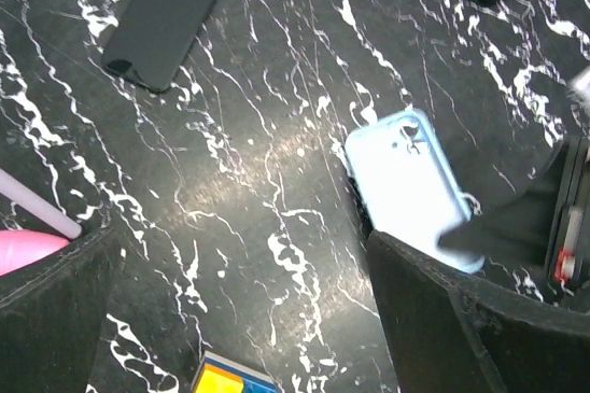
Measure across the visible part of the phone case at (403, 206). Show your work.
Physical size ≈ 8.8 cm
Edges: (372, 221), (456, 182)
Size in pixels = √((456 - 372)² + (221 - 182)²) = 93 px
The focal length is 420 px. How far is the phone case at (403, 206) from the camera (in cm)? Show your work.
Distance = focal length × physical size / size in pixels = 420 × 8.8 / 93 = 39.7 cm
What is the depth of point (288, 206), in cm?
39.8
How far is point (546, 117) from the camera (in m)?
0.435
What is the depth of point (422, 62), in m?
0.430
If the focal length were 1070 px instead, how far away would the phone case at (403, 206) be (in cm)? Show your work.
Distance = focal length × physical size / size in pixels = 1070 × 8.8 / 93 = 101.2 cm
